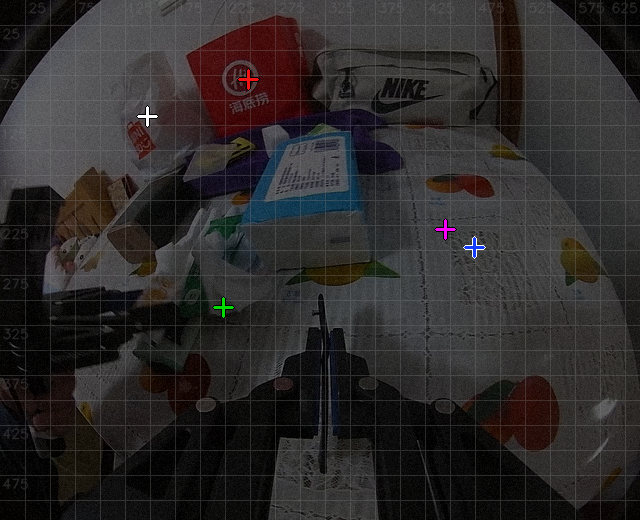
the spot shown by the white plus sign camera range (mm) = 356
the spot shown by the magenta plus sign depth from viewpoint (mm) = 200
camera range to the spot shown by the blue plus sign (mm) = 181
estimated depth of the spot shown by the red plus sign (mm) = 374
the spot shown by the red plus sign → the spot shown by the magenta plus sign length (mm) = 477
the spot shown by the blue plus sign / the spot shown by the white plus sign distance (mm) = 639
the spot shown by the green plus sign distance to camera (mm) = 171
